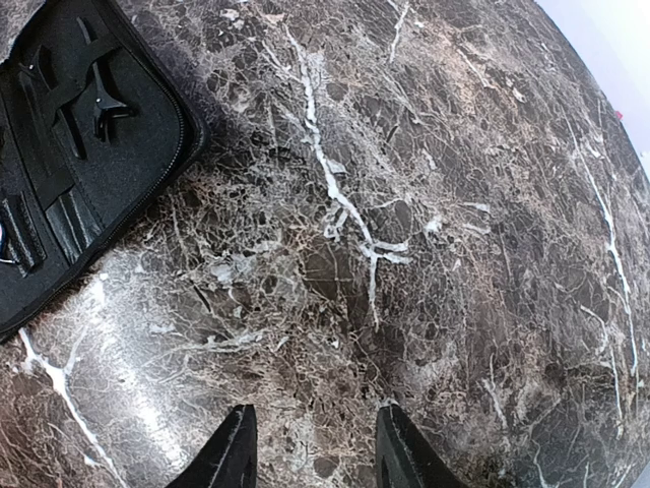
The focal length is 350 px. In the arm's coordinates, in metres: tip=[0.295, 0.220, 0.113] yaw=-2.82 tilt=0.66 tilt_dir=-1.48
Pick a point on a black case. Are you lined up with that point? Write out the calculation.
Black case: at (73, 187)
Going straight down, the gripper lands at: (288, 368)
Offset right in the picture ≈ -0.139 m
Offset up in the picture ≈ 0.104 m
Picture right, in the arm's axes = (cos(yaw), sin(yaw)) = (cos(-2.82), sin(-2.82)) = (-0.949, -0.316)
Picture up, in the arm's axes = (-sin(yaw), cos(yaw)) = (0.316, -0.949)
Move = offset right × picture right + offset up × picture up = -0.139 × (-0.949, -0.316) + 0.104 × (0.316, -0.949) = (0.165, -0.055) m
New position = tip + move = (0.295, 0.220) + (0.165, -0.055) = (0.460, 0.165) m
Length of the move = √(0.165² + (-0.055)²) = 0.174 m
Lined up (within 0.02 m)? 0.174 ≥ 0.02, so no
